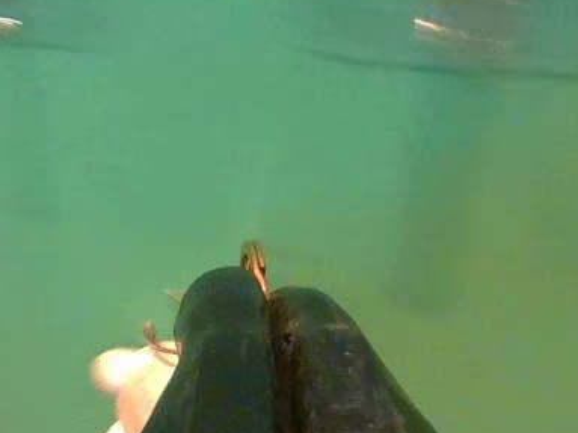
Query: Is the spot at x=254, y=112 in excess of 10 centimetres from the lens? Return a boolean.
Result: true
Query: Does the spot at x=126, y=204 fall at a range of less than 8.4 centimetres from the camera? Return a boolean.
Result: false
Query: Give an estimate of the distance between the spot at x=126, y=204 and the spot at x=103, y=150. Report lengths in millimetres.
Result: I'd say 15 millimetres.
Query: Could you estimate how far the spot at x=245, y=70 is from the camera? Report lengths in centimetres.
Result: About 12.4 centimetres from the camera.
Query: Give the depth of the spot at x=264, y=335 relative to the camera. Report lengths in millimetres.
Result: Maybe 75 millimetres.
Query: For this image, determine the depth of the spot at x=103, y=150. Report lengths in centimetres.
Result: It's 14.6 centimetres away.
